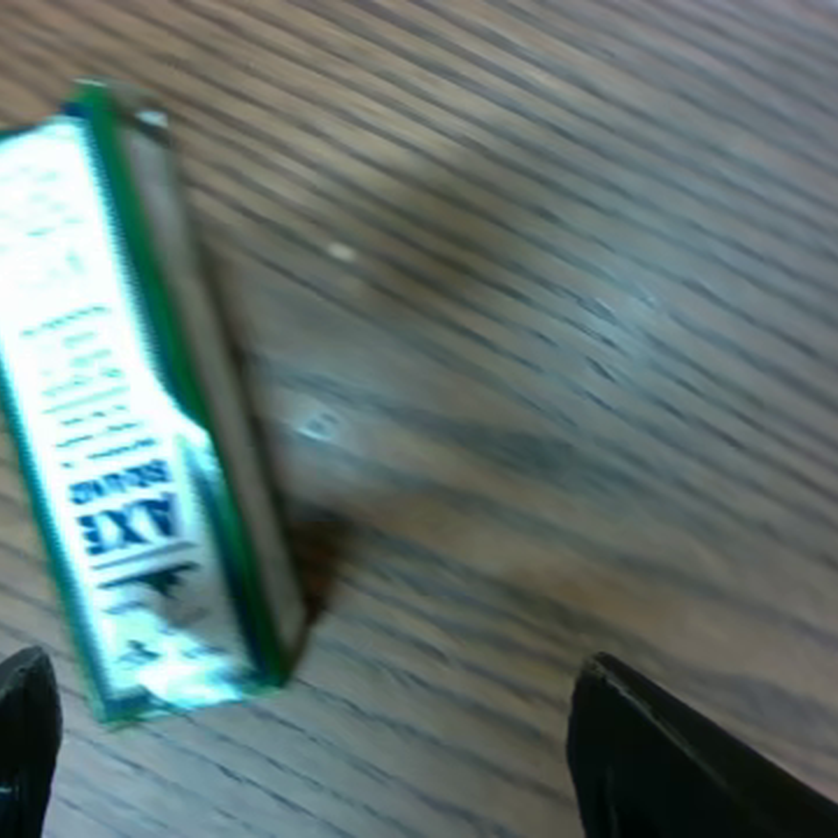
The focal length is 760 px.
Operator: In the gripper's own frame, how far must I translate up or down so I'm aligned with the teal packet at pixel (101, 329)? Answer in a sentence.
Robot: It's 38 millimetres up in the gripper's frame.
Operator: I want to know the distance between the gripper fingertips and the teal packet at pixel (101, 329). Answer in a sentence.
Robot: It measures 57 millimetres.
